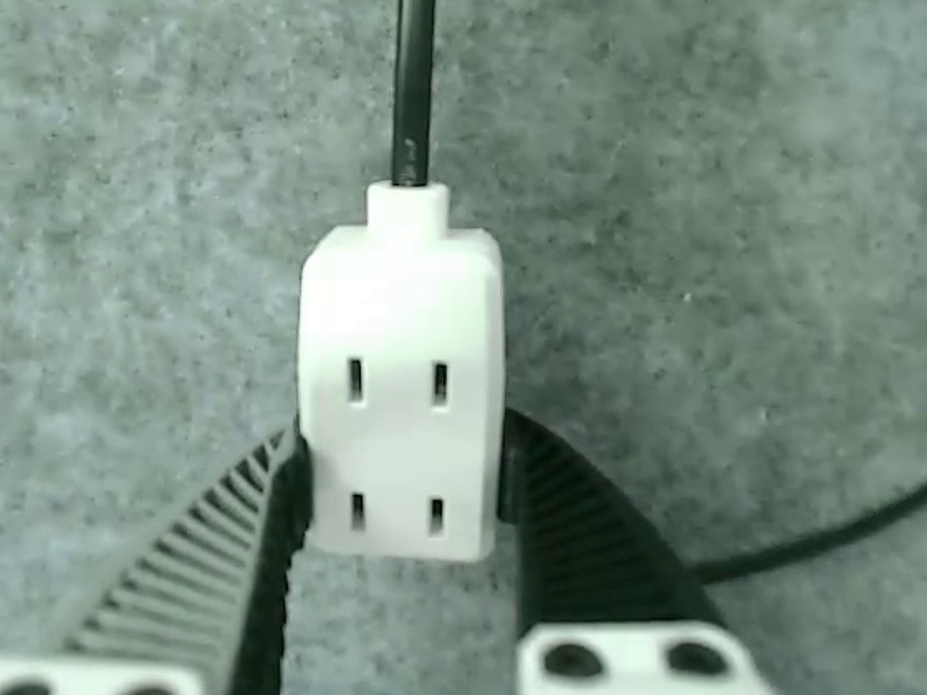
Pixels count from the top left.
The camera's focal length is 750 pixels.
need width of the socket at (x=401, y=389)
Something like 1.2 inches.
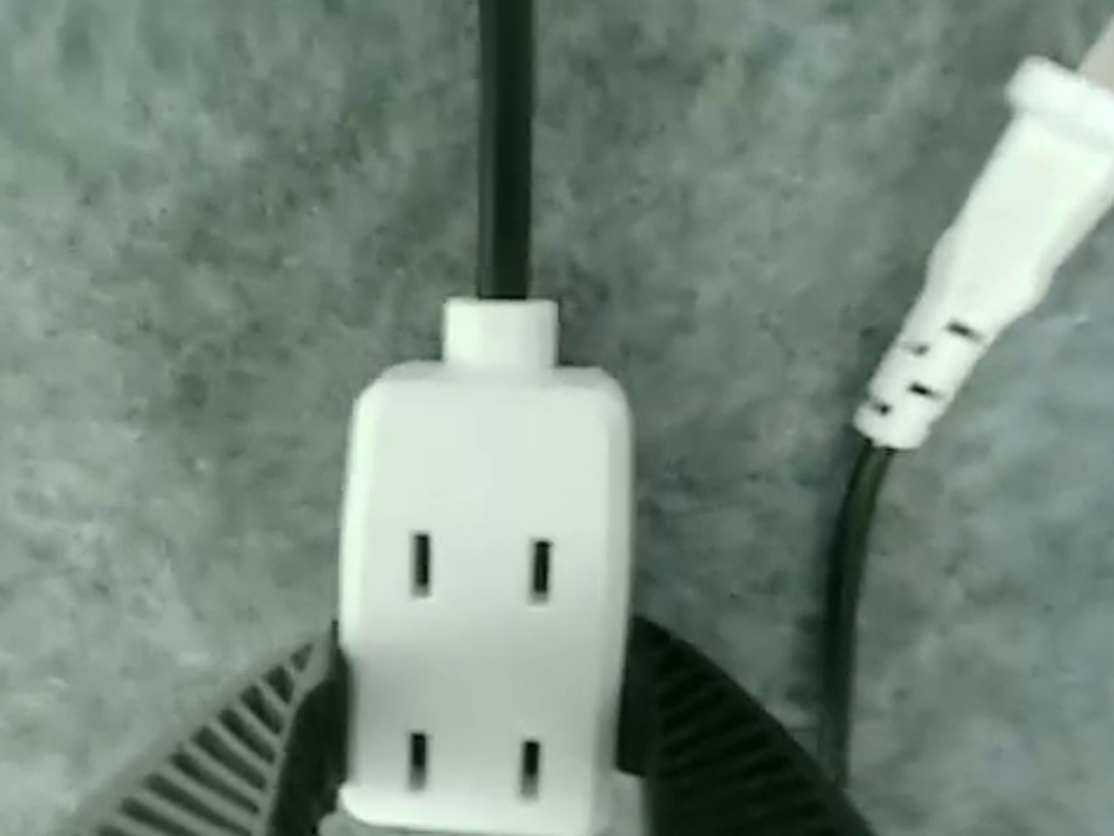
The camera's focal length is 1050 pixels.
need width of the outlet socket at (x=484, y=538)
Something like 1.2 inches.
